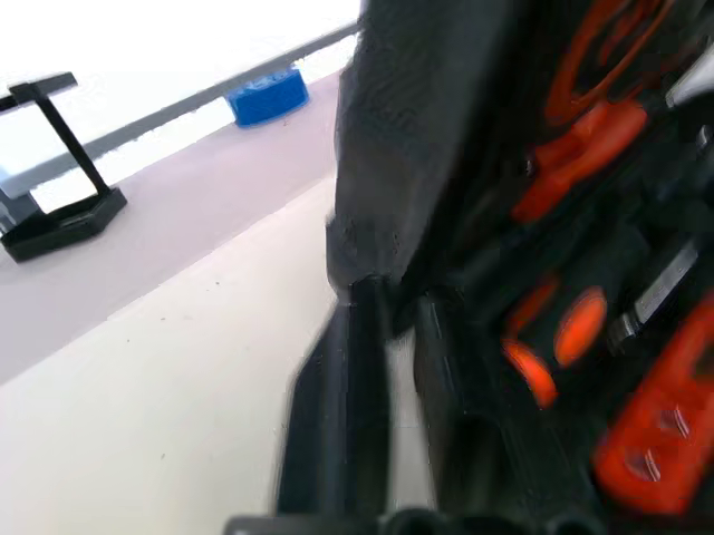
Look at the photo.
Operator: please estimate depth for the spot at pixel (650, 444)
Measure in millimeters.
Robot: 106 millimeters
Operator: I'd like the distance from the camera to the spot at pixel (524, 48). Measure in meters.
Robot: 0.081 meters
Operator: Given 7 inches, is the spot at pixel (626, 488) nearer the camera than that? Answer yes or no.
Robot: yes
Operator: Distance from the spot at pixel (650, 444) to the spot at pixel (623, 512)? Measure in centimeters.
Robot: 2.2 centimeters
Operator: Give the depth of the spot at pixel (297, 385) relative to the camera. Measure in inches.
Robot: 2.9 inches
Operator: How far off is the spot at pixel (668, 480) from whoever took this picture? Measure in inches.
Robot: 3.9 inches
